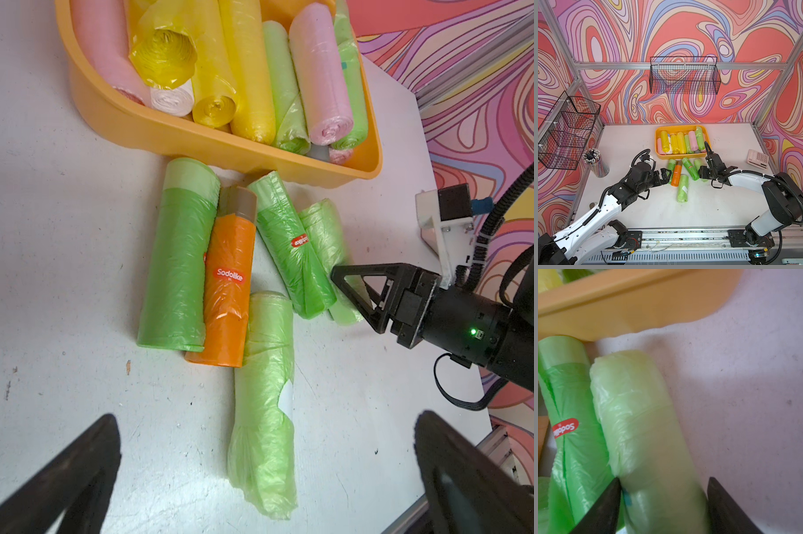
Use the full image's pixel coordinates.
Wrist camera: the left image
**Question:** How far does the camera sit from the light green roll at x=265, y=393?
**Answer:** ~23.7 cm

